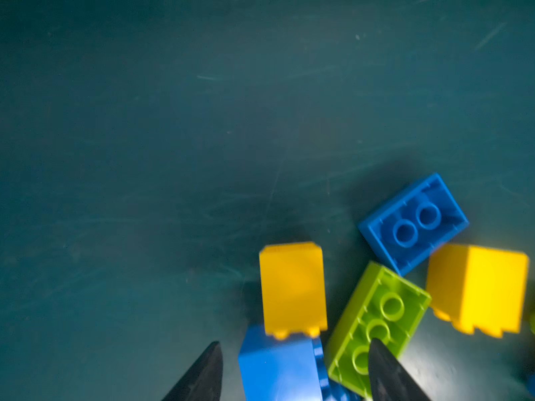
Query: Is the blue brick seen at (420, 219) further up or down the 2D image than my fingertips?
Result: up
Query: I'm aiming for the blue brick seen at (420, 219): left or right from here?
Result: right
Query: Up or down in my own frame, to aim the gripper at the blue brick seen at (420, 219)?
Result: up
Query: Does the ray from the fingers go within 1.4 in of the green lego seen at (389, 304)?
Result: no
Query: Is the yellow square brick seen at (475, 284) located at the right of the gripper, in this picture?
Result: yes
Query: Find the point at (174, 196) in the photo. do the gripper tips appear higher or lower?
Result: lower
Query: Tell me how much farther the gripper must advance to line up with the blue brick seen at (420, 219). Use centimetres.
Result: 5.5 cm
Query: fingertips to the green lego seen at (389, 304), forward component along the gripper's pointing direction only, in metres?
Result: 0.033 m
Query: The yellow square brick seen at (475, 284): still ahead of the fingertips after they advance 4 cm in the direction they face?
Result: no
